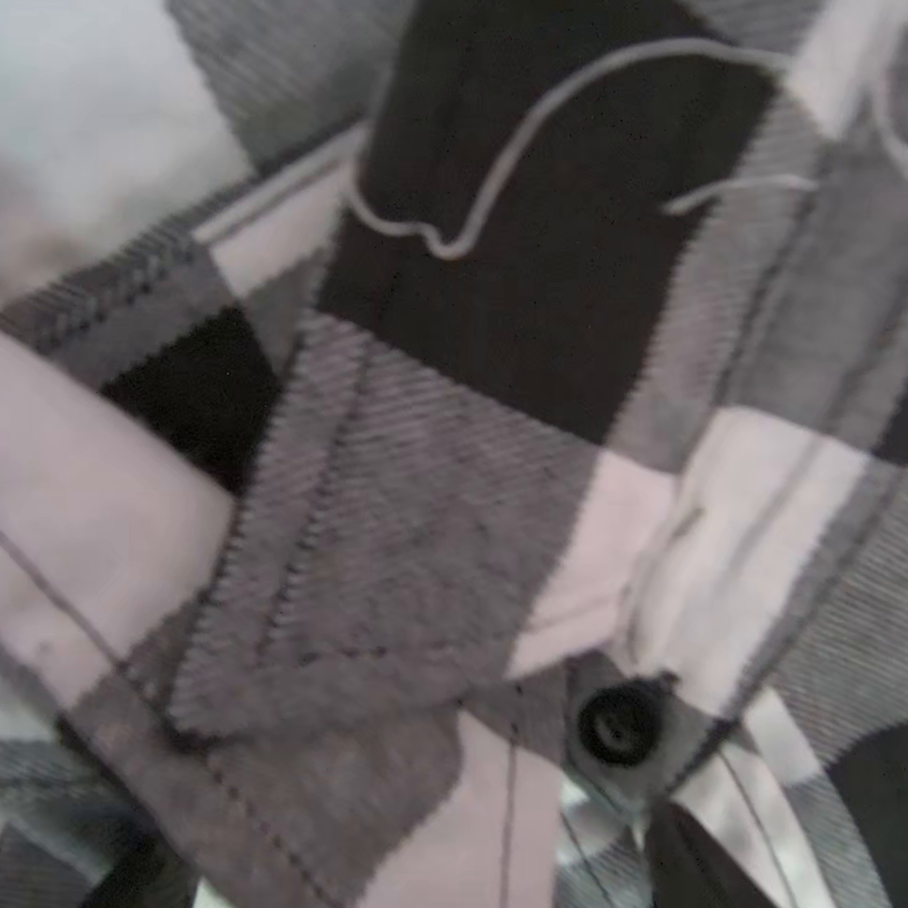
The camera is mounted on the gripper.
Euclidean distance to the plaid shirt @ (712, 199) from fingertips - 9 cm
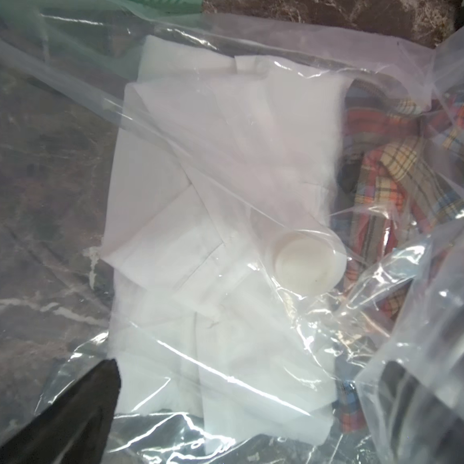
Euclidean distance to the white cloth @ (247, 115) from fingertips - 19 cm
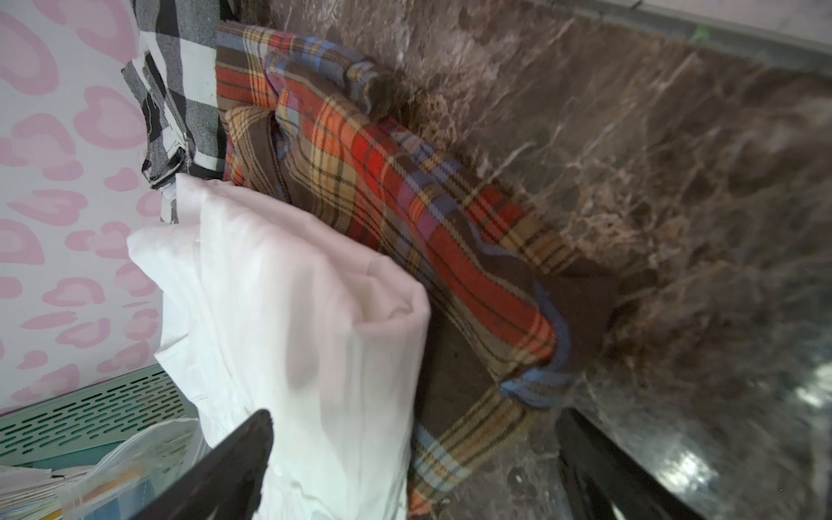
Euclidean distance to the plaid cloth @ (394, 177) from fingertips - 8 cm
